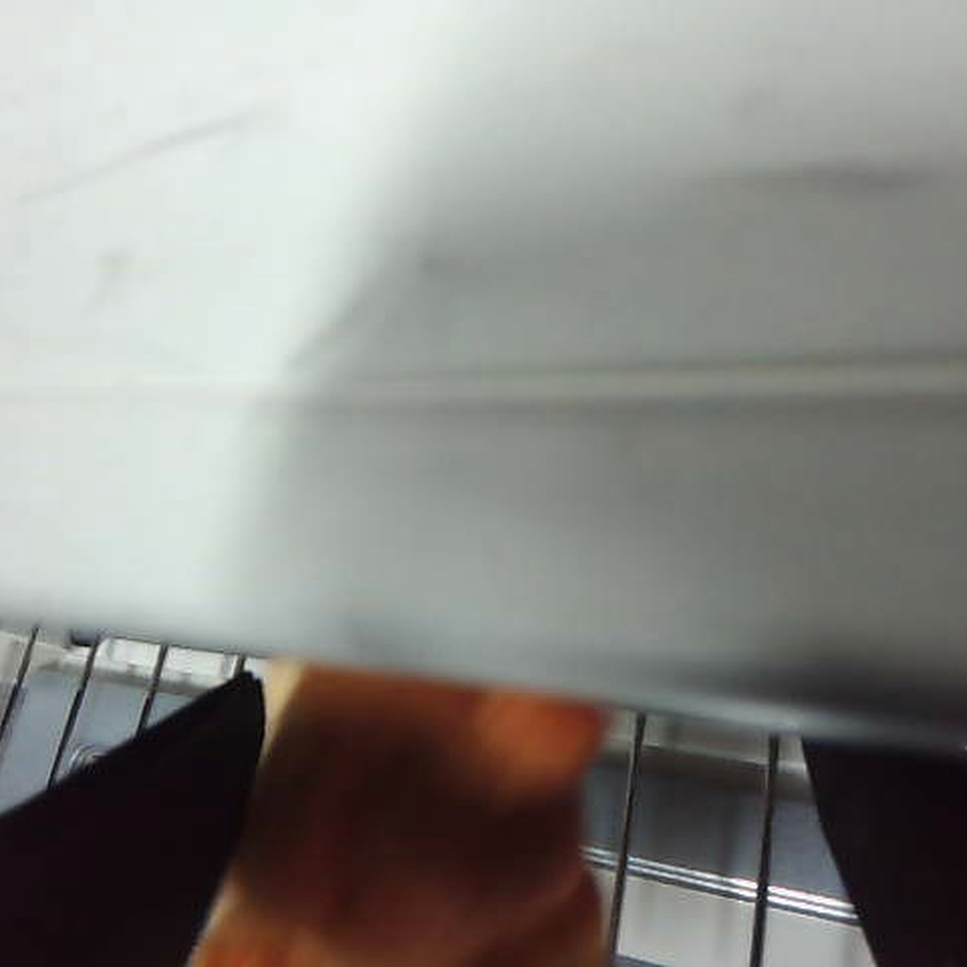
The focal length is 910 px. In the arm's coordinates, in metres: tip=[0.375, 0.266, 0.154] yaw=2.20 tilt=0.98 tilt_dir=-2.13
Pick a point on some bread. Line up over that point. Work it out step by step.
Bread: at (416, 826)
Spot straight below the gripper: (537, 698)
Error right in the picture ≈ -0.015 m
Error up in the picture ≈ -0.017 m
Picture right, in the arm's axes = (cos(yaw), sin(yaw)) = (cos(2.20), sin(2.20)) = (-0.589, 0.808)
Picture up, in the arm's axes = (-sin(yaw), cos(yaw)) = (-0.808, -0.589)
Move = error right × picture right + error up × picture up = -0.015 × (-0.589, 0.808) + (-0.017) × (-0.808, -0.589) = (0.023, -0.002) m
Goal = tip + move = (0.375, 0.266) + (0.023, -0.002) = (0.398, 0.264) m
Distance to move = √(0.023² + (-0.002)²) = 0.023 m
Lined up before moving (within 0.02 m)? 0.023 ≥ 0.02, so no
